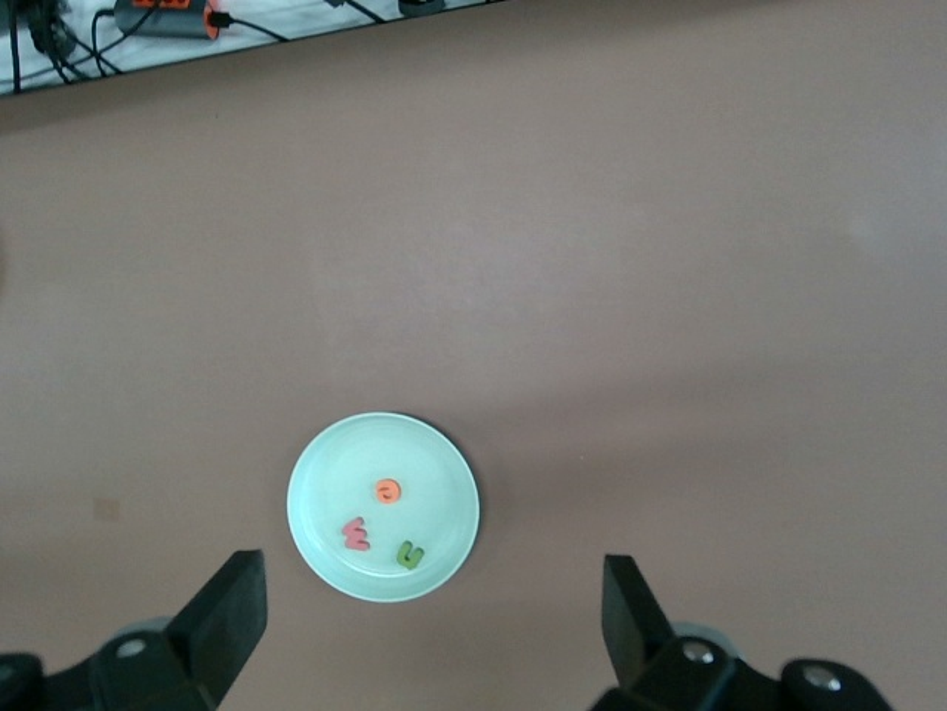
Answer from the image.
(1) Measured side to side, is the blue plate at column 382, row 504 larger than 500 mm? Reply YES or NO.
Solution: NO
